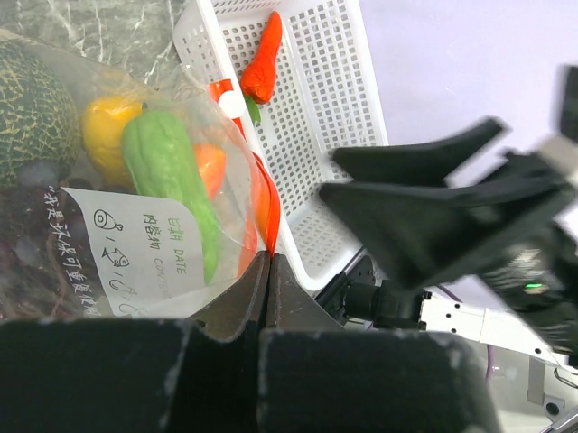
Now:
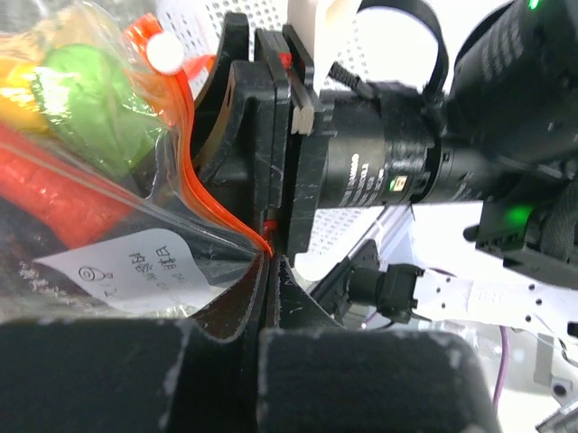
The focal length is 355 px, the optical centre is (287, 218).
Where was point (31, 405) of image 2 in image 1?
on the gripper
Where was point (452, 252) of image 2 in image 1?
hidden
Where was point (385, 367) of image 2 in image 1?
on the gripper
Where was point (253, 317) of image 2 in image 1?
on the gripper
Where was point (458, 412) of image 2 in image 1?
on the gripper
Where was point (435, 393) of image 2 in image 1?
on the gripper
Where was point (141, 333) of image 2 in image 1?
on the gripper
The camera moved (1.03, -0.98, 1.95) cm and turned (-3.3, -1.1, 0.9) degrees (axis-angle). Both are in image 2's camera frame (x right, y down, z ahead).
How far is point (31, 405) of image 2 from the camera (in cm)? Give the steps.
In image 1: it moves with the camera, so can't triangulate
Depth by eye ≈ 2.9 cm
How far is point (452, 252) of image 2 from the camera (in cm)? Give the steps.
In image 1: hidden, so can't triangulate
Depth by eye ≈ 82.4 cm
